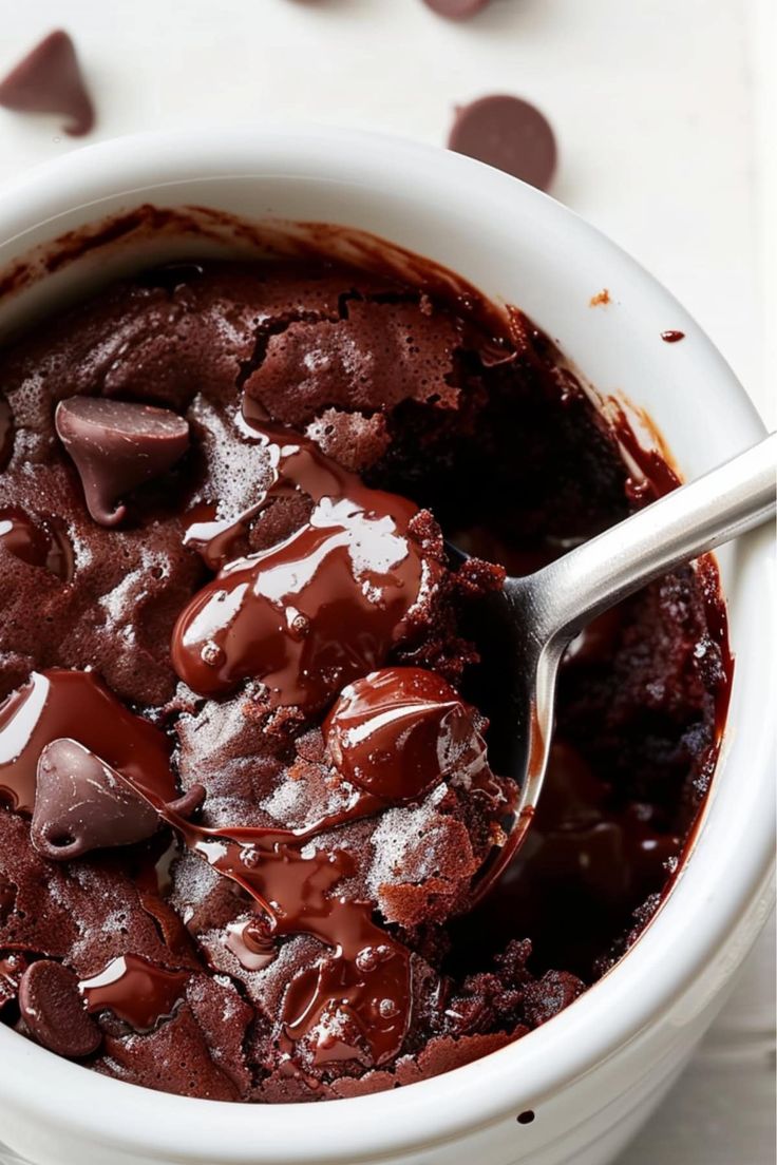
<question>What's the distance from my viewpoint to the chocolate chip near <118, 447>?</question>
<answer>204 mm</answer>
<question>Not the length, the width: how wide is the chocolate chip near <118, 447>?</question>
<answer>11 mm</answer>
